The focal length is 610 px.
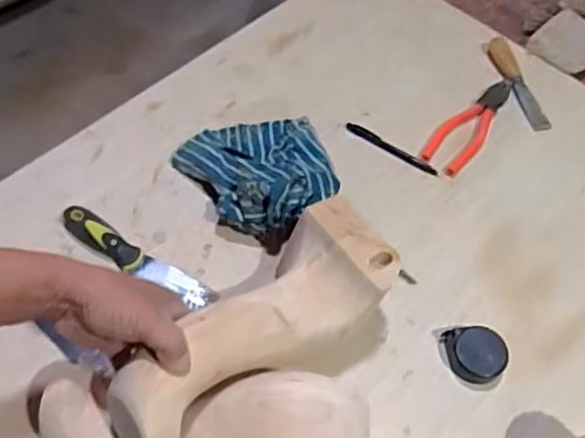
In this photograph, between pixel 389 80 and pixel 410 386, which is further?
pixel 389 80

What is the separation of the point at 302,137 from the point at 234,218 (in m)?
0.145

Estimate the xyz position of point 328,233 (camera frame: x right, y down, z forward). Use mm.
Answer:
(34, 14, 581)

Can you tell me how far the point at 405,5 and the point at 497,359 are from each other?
0.565m

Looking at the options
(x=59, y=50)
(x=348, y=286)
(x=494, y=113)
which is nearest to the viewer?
(x=348, y=286)

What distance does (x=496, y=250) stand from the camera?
70.8 centimetres

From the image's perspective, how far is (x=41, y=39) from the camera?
1795mm

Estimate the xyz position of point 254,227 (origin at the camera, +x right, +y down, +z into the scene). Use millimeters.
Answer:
(-42, 10, 675)

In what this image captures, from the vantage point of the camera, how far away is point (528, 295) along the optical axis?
0.678 m

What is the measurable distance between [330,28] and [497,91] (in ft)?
0.840

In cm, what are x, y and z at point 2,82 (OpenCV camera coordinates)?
(-82.0, -38.7, 170.9)

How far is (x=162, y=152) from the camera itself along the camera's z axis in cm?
76.7

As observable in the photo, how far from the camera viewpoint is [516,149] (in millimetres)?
790

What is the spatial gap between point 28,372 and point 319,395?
30.8 centimetres

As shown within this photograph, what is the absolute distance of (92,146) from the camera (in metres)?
0.760

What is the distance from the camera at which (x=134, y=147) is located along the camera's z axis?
2.513 feet

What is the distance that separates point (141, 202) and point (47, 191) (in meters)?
0.108

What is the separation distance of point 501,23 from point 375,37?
21.7 cm

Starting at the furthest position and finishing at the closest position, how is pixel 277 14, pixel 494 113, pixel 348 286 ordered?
1. pixel 277 14
2. pixel 494 113
3. pixel 348 286

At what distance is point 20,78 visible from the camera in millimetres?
1730

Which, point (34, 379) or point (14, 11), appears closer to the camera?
point (34, 379)

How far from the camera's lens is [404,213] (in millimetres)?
725

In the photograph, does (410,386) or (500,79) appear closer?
(410,386)
